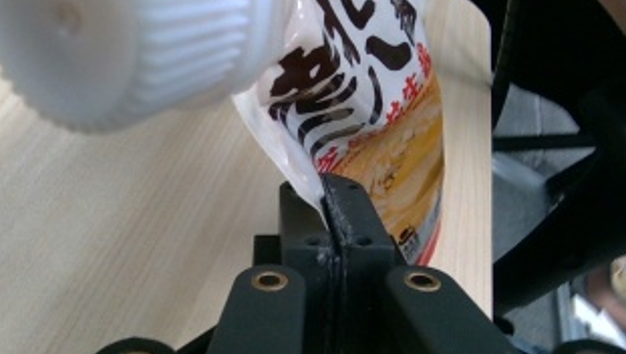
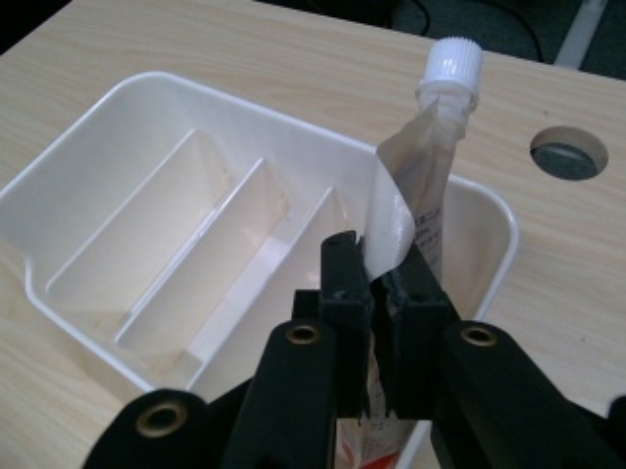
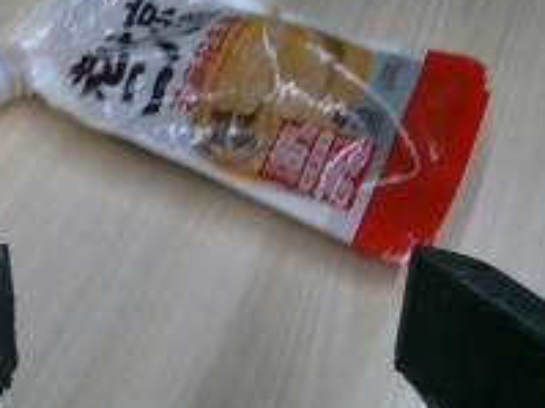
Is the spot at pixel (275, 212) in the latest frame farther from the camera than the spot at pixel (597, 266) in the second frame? No
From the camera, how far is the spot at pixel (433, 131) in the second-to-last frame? 0.097 metres
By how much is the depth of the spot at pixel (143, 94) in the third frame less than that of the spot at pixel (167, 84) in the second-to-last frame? 0.055 metres
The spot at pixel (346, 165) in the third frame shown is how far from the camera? 0.187 metres
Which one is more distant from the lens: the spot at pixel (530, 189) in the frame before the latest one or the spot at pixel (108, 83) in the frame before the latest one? The spot at pixel (108, 83) in the frame before the latest one
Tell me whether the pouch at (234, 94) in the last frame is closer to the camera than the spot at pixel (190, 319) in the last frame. No
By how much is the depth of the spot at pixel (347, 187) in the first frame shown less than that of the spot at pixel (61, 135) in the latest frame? 0.083 metres
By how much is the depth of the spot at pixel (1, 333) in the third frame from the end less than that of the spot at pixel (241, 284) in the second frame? 0.159 metres
